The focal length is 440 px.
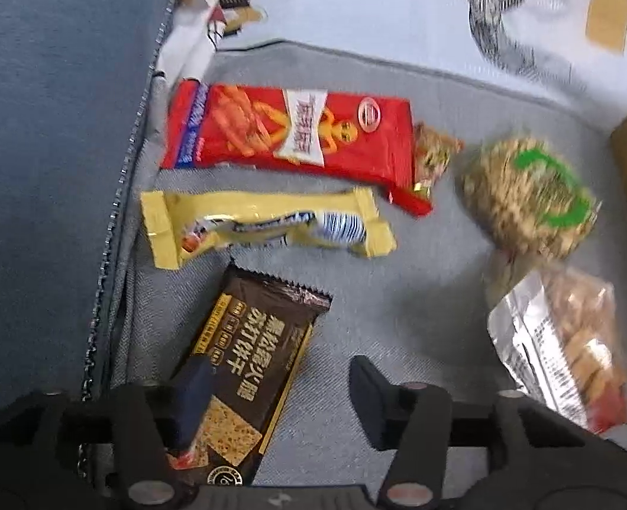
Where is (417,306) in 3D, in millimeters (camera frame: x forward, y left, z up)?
(218, -53, -26)

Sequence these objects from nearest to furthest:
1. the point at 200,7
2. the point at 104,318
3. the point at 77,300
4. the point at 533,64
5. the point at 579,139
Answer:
the point at 77,300 → the point at 104,318 → the point at 200,7 → the point at 579,139 → the point at 533,64

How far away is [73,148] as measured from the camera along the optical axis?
0.424ft

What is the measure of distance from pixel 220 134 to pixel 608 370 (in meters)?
0.239

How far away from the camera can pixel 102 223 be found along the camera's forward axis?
0.162 meters

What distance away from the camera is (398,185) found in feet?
0.764

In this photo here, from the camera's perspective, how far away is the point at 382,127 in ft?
0.807

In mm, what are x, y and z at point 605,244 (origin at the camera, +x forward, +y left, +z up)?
(263, -208, 8)

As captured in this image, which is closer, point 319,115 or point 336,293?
point 336,293

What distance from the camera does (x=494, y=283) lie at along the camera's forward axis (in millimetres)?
220

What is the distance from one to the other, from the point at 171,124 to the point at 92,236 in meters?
0.109

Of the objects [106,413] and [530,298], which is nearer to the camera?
[106,413]

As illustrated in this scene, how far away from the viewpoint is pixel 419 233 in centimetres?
23.7

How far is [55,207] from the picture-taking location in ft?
0.391

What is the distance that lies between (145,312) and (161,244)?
0.038 meters

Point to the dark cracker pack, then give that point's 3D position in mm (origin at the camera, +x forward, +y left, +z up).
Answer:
(248, 367), at (174, 26, -46)

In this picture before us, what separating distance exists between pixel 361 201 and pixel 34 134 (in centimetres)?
16.3

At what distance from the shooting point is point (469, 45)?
32.4cm
